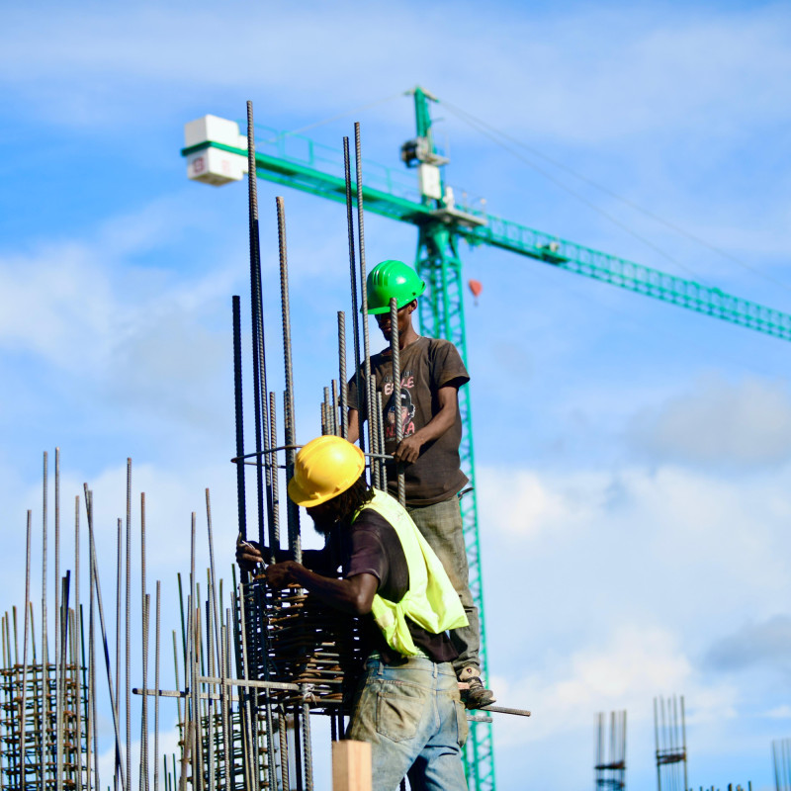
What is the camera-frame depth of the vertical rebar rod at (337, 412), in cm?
1557.3
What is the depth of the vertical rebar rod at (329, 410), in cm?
1573.9
